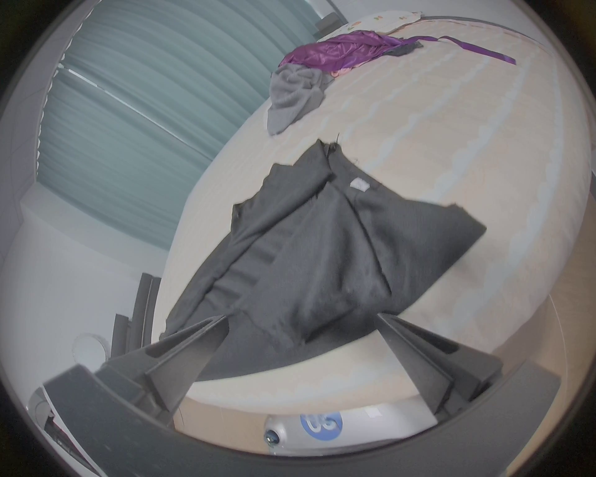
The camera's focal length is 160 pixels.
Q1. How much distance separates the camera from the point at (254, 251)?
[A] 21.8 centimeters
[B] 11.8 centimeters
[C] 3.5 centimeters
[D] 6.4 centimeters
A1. A

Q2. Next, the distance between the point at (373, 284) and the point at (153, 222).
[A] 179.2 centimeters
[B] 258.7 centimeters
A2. B

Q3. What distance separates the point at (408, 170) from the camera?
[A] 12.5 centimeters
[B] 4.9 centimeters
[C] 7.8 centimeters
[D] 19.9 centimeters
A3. A

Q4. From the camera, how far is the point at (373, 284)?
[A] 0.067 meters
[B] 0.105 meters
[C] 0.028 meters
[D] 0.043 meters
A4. B

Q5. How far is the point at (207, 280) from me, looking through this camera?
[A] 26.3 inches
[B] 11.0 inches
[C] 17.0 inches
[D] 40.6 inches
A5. B

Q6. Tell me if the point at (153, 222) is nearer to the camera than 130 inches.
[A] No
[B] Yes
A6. B

